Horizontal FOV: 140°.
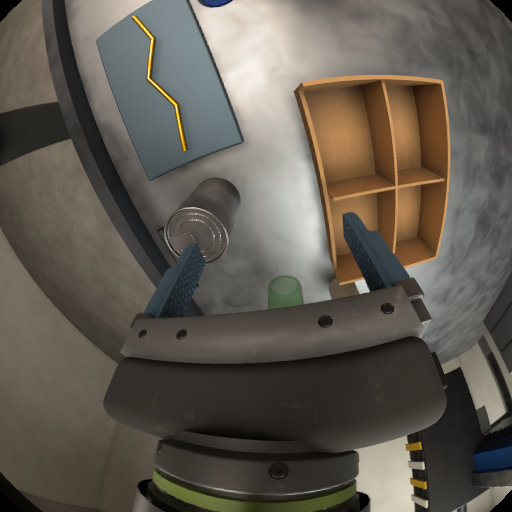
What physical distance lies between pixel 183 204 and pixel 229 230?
0.150 feet

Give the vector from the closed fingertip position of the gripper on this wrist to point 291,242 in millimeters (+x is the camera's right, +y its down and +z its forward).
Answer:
(37, -5, 119)

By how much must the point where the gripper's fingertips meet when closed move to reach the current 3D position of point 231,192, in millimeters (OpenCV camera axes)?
(-35, -55, 60)

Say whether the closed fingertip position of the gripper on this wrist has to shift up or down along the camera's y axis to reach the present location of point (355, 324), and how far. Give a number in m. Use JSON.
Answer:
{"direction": "down", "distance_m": 0.033}

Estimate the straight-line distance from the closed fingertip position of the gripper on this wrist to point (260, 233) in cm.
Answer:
11.5

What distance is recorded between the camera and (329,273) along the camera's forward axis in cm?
30.2

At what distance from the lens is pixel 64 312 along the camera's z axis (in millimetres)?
2039

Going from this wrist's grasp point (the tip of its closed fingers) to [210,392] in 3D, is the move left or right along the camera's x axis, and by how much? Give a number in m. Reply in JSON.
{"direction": "left", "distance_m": 0.022}

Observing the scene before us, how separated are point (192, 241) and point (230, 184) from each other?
8.9 cm

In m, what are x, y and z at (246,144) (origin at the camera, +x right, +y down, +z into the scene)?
(-0.010, -0.120, 0.202)

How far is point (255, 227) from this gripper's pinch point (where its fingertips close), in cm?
11.2

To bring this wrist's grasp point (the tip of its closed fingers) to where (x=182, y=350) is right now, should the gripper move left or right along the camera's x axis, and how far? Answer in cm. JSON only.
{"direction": "left", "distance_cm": 3.5}

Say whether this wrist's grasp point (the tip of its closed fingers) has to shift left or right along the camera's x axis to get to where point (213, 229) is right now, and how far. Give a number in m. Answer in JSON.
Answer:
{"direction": "left", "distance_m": 0.044}

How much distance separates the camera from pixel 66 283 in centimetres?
162.6

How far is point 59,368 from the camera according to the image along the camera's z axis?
5.634ft

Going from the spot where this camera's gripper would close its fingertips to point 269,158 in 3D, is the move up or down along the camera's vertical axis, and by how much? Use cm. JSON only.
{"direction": "up", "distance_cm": 9.4}

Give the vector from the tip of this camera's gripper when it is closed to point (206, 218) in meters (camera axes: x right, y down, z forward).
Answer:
(-0.049, -0.018, 0.009)

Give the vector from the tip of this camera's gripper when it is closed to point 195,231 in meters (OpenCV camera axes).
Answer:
(-0.060, -0.008, 0.016)

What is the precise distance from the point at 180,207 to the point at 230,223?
0.153 ft

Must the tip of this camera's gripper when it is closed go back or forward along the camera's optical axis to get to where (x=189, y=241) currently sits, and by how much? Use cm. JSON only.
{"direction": "forward", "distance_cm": 2.0}
